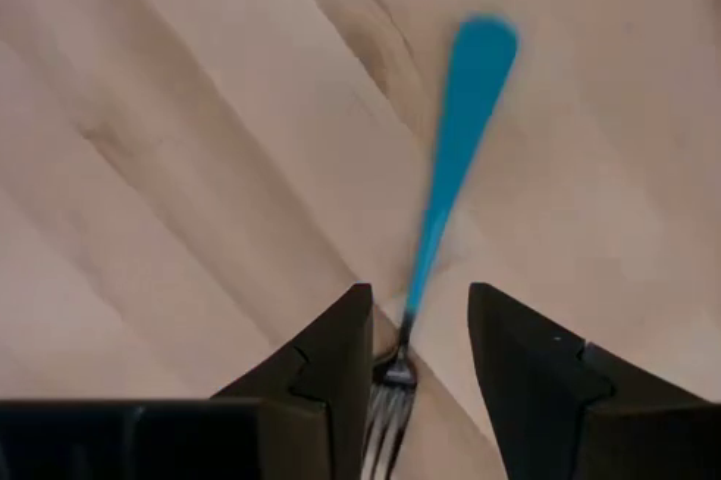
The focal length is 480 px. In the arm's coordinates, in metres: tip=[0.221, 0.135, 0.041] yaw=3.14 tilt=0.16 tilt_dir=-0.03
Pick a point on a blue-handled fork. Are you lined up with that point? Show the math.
Blue-handled fork: at (441, 166)
Going straight down, the gripper lands at: (440, 221)
Gap right in the picture ≈ -0.001 m
Gap up in the picture ≈ 0.018 m
Picture right, in the arm's axes = (cos(yaw), sin(yaw)) = (cos(3.14), sin(3.14)) = (-1.000, 0.002)
Picture up, in the arm's axes = (-sin(yaw), cos(yaw)) = (-0.002, -1.000)
Move = gap right · picture right + gap up · picture up = -0.001 · (-1.000, 0.002) + 0.018 · (-0.002, -1.000) = (0.001, -0.018) m
New position = tip + move = (0.221, 0.135) + (0.001, -0.018) = (0.222, 0.117) m
Length of the move = √(0.001² + (-0.018)²) = 0.018 m
Lined up (within 0.02 m)? 0.018 < 0.02, so yes
